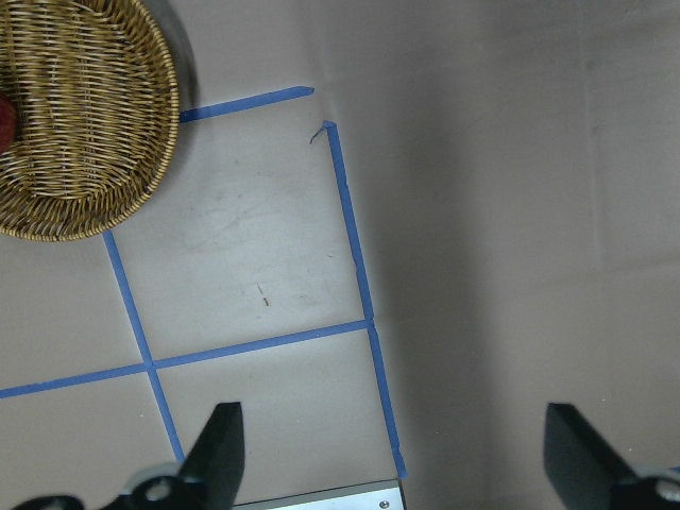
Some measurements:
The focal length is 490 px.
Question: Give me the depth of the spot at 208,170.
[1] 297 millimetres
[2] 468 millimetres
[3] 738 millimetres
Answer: [2] 468 millimetres

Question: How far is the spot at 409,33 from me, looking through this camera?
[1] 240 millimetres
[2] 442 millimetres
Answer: [2] 442 millimetres

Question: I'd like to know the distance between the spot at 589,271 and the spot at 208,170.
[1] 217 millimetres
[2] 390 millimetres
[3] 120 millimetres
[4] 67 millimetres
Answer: [2] 390 millimetres

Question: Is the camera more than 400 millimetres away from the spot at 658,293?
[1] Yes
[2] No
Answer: [1] Yes

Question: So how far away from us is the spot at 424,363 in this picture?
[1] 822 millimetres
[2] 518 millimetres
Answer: [2] 518 millimetres

